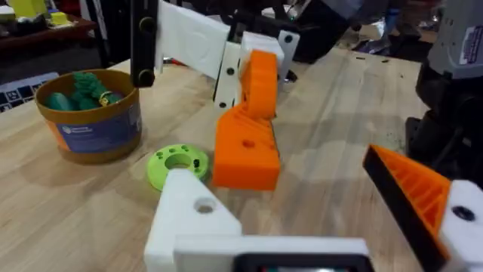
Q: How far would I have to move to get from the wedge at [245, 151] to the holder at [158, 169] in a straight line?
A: About 0.253 meters, straight-line.
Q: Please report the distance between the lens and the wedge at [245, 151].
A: Estimated at 0.160 meters.
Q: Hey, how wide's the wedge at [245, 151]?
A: I'd estimate 0.038 meters.
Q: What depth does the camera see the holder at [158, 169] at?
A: About 0.382 meters from the camera.
